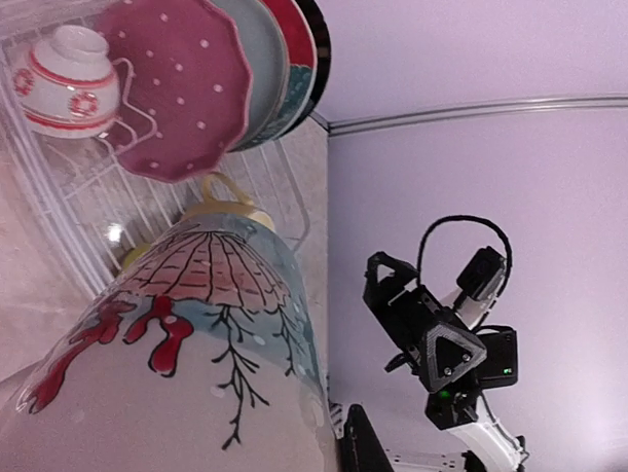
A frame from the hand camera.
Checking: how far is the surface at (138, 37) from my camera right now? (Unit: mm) It's about 280 millimetres away.
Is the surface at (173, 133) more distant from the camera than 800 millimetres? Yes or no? No
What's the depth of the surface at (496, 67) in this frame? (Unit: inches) Estimated at 24.0 inches.
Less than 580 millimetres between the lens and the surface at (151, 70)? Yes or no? Yes
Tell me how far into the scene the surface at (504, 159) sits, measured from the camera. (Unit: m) 0.764 metres or so.
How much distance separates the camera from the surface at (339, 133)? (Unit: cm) The depth is 95.7 centimetres.
